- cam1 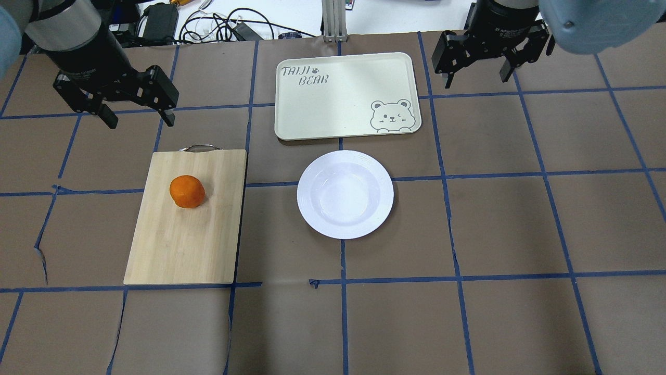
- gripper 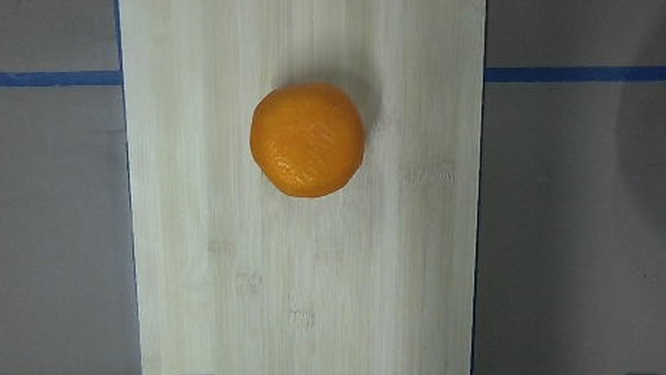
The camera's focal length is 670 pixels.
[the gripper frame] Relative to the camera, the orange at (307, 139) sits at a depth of 38.6cm.
